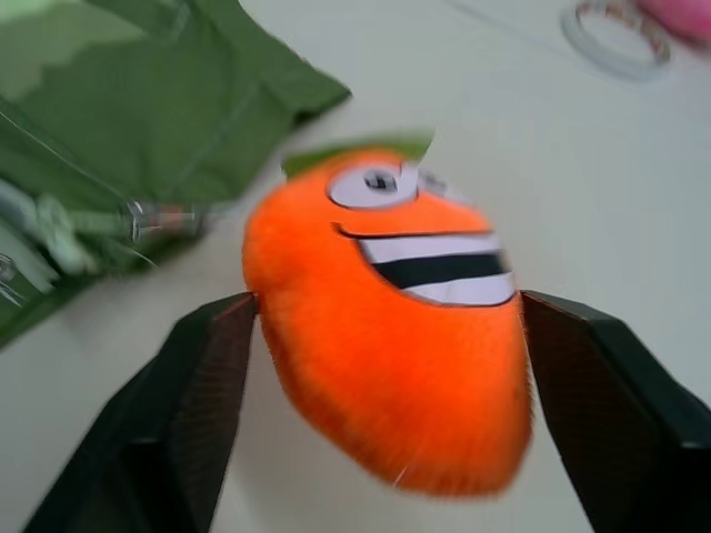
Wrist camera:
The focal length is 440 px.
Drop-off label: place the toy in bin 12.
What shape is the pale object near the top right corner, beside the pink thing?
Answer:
It is shaped like a ring.
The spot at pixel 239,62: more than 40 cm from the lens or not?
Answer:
nope
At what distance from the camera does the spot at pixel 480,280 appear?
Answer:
~9.5 cm
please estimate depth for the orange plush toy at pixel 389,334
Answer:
~8.4 cm
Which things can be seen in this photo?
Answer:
There is a plush toy with a smiling face, a green fabric item, a ring-shaped object, part of something pink, and two dark gripper fingers.
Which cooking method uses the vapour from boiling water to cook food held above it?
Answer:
Steaming
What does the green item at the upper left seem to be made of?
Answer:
Fabric
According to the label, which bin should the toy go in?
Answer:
The toy should go in bin 12.
